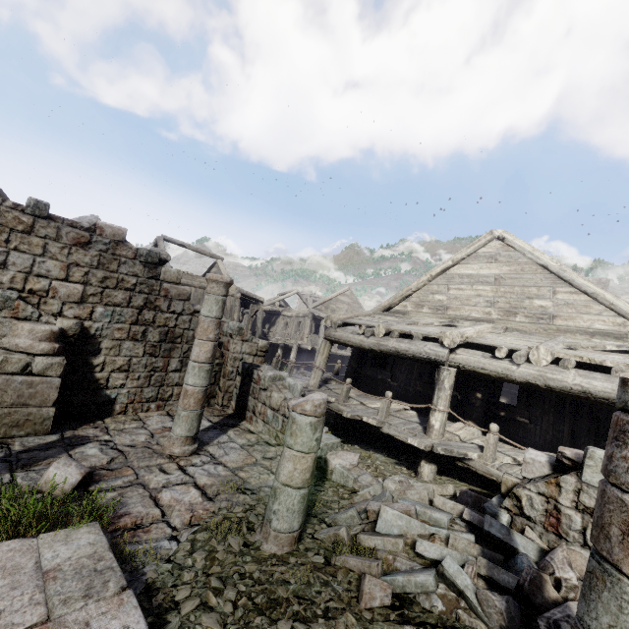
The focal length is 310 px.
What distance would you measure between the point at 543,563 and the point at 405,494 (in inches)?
77.6

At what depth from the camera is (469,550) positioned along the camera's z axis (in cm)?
402

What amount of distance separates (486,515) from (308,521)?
267cm

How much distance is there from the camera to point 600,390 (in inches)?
231

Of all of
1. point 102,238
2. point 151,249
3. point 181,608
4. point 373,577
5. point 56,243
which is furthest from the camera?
point 151,249

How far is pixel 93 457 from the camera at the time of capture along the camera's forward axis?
19.7 ft

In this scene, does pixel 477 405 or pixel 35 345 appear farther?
pixel 477 405

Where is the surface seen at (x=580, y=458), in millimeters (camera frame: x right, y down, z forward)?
(3659, 1981, 4328)

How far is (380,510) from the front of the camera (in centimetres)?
468

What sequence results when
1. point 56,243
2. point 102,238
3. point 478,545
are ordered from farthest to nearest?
point 102,238
point 56,243
point 478,545

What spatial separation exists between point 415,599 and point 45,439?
7127 mm

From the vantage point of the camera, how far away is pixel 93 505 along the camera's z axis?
4441mm

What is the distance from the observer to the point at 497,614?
317cm

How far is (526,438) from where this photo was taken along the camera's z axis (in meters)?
8.32

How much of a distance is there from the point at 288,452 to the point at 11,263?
22.9 ft

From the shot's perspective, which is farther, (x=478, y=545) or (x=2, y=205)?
(x=2, y=205)

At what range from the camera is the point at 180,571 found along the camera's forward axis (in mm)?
3752

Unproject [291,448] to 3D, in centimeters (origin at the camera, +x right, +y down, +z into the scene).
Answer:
(-33, 189, 443)

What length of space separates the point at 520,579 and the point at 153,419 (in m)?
8.17

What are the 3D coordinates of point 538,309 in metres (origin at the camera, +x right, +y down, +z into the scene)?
(6.28, -0.15, 8.83)

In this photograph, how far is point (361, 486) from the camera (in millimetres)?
6551

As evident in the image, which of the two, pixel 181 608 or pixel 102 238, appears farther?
pixel 102 238

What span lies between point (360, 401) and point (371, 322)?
8.50 ft
